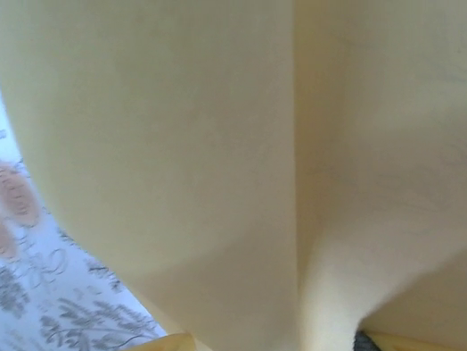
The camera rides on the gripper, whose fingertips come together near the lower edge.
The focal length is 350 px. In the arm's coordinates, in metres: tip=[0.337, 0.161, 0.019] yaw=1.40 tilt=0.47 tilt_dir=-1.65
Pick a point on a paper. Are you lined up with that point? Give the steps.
Paper: pixel (164, 127)
Spot straight below the gripper: (285, 337)
Offset right in the picture ≈ -0.030 m
Offset up in the picture ≈ 0.056 m
Picture right, in the arm's axes = (cos(yaw), sin(yaw)) = (cos(1.40), sin(1.40)) = (0.170, 0.985)
Picture up, in the arm's axes = (-sin(yaw), cos(yaw)) = (-0.985, 0.170)
Move = offset right × picture right + offset up × picture up = -0.030 × (0.170, 0.985) + 0.056 × (-0.985, 0.170) = (-0.060, -0.020) m
Target = tip + move = (0.337, 0.161) + (-0.060, -0.020) = (0.277, 0.141) m
Distance to move = √((-0.060)² + (-0.020)²) = 0.063 m
Lined up (within 0.02 m)? 0.063 ≥ 0.02, so no
